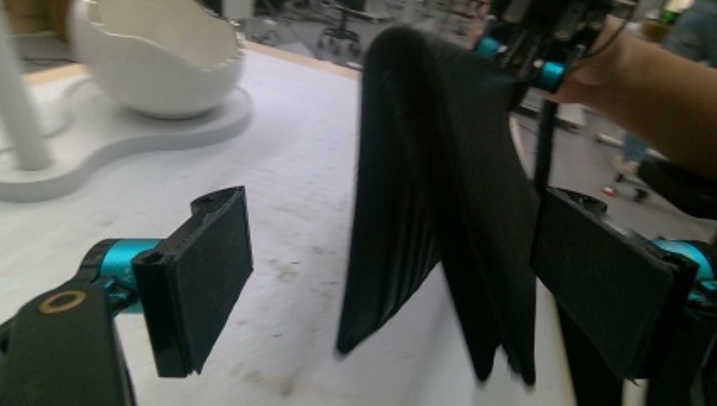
The depth of the point at <75, 203> is 248 mm.
From the viewpoint of this photo, the point at <582, 154> is 2323 mm away.
From the look of it, the point at <443, 290> is 250 mm from the camera.
The depth of the point at <401, 325> is 219 mm.
The camera sees the point at <203, 268> at a depth of 77 mm.
Of the two, the point at <290, 213> and the point at <83, 351>, the one nearest the camera is the point at <83, 351>.
distance from the point at <290, 213> to the point at <203, 268> is roughly 207 mm
From the point at <83, 351> to the point at <443, 290> it is 225 mm.
